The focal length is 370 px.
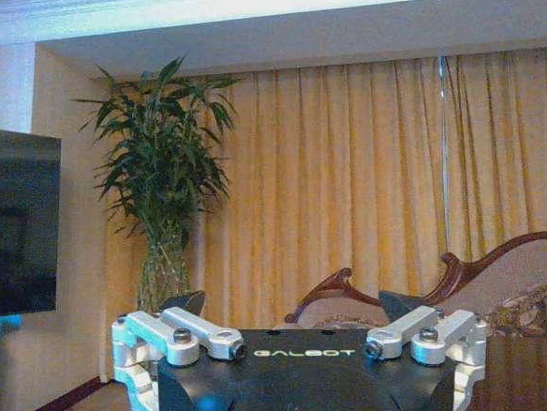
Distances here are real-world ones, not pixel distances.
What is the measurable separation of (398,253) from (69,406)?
2413 mm

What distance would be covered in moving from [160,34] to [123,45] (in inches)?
11.63

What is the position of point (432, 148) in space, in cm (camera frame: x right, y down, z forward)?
(110.6, -39.5, 256.6)

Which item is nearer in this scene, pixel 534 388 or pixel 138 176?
pixel 534 388

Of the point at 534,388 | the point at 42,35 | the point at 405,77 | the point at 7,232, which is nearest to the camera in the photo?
the point at 534,388

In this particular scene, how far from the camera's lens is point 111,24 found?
2.168 metres

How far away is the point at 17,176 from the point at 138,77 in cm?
125.2

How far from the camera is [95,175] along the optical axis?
2.733 meters

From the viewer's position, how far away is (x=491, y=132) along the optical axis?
2553 millimetres

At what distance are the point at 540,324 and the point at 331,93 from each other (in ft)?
6.271

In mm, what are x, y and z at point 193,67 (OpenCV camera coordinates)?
(-570, -985, 2641)

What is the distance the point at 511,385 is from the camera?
1.881 feet

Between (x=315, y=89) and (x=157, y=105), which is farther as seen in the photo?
(x=315, y=89)

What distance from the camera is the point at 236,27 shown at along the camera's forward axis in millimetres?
2146

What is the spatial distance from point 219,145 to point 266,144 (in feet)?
1.167

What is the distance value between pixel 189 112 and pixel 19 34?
114.2cm

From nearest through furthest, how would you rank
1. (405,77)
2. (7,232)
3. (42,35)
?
(7,232) → (42,35) → (405,77)

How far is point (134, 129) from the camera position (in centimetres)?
212.6

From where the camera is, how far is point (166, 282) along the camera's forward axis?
6.764 ft

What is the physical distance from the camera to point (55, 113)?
7.845 ft

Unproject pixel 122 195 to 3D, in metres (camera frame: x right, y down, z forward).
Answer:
(-0.903, -0.059, 2.202)

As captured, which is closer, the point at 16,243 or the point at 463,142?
the point at 16,243

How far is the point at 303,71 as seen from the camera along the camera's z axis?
9.138 ft
